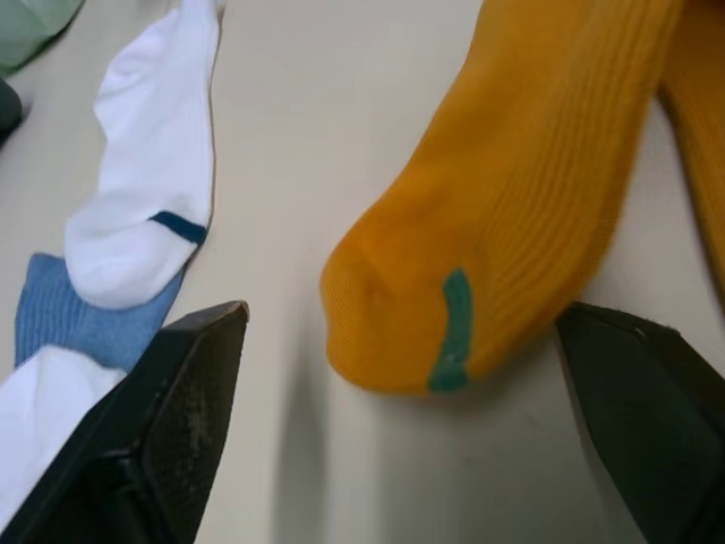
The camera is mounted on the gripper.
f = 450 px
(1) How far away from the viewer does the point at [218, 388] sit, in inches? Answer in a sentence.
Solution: From the lens, the point at [218, 388] is about 3 in away.
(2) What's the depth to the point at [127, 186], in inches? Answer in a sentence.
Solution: The point at [127, 186] has a depth from the camera of 9 in.
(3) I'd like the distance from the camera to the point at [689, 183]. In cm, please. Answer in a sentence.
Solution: Relative to the camera, the point at [689, 183] sits at a depth of 10 cm.
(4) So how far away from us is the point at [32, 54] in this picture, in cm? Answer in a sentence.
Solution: The camera is separated from the point at [32, 54] by 44 cm.
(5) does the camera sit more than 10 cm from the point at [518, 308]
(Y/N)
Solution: N
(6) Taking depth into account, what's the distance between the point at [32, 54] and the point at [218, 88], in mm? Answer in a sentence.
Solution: A straight line from the point at [32, 54] to the point at [218, 88] would be 341 mm long.
